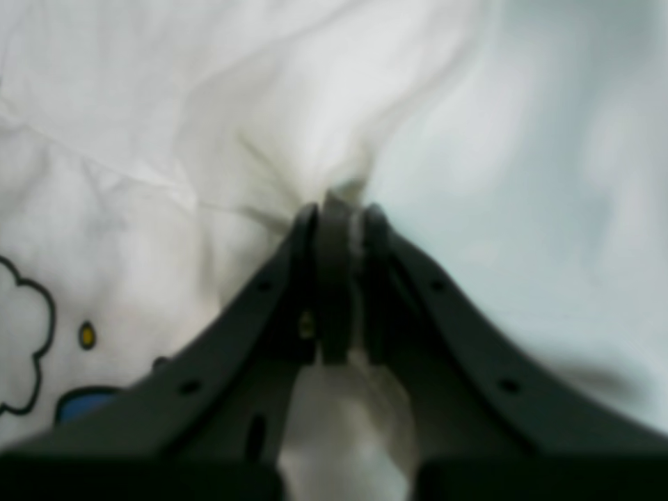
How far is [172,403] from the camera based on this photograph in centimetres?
5.7

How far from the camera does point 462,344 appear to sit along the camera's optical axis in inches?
2.63

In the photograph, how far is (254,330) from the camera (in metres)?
0.073

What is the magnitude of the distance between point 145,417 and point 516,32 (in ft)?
0.455

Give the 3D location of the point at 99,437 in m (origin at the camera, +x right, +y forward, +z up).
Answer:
(-0.031, 0.052, -0.025)

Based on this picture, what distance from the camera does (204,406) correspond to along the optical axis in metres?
0.057

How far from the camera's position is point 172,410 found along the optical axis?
0.056 m

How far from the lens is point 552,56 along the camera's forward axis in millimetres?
116

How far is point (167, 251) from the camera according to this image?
14.6 cm

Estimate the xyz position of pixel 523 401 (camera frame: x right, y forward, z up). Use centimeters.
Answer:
(2.8, 5.5, -2.2)

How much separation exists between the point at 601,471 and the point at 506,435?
1.7 centimetres

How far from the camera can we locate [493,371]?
61 millimetres

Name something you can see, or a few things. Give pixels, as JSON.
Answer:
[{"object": "t-shirt", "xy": [115, 174]}]
